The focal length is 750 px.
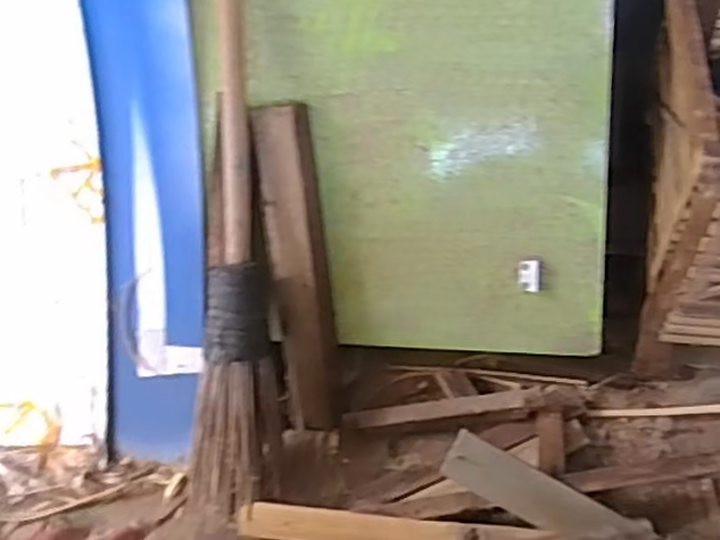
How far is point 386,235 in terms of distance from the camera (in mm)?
883

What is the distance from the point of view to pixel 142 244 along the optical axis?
3.116 feet

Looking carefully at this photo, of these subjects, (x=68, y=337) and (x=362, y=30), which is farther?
(x=68, y=337)

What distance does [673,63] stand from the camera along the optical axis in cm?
72.1

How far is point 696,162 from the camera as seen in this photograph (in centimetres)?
61.0

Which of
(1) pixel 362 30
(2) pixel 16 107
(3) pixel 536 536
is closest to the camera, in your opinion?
(3) pixel 536 536

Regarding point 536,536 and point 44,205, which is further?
point 44,205

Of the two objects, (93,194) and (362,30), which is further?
(93,194)

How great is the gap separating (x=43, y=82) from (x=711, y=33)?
79.6 centimetres

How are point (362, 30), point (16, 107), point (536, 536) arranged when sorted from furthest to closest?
point (16, 107) → point (362, 30) → point (536, 536)

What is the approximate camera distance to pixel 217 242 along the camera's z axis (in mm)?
901

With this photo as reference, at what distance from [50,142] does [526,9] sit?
1.936ft

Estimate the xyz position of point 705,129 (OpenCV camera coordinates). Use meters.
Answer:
(0.297, -0.121, 0.610)

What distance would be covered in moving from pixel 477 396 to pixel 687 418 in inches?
9.96

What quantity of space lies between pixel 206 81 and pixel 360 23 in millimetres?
197

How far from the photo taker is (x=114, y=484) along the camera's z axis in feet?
3.16

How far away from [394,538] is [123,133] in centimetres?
55.6

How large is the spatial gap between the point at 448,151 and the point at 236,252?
265 millimetres

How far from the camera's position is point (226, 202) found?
85.6 centimetres

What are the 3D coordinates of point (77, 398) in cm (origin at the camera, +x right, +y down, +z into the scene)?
(-34.7, 15.7, 99.3)

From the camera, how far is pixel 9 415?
1.01 metres

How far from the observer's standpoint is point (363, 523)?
81.4cm

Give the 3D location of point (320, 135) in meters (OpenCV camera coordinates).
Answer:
(-0.045, -0.157, 0.875)
